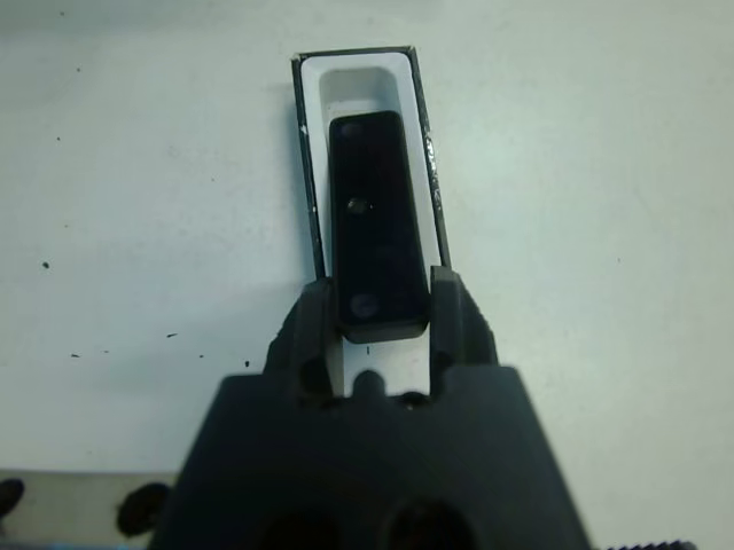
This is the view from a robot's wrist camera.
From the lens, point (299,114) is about 12.9 centimeters away.
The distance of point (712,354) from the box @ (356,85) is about 19.7 centimeters.
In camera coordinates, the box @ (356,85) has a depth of 14.0 centimeters.
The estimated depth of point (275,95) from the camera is 15.1 centimeters.
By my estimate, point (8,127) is 14.0 centimeters from the camera.
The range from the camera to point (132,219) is 13.9 centimeters.
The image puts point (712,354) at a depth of 15.1 centimeters.
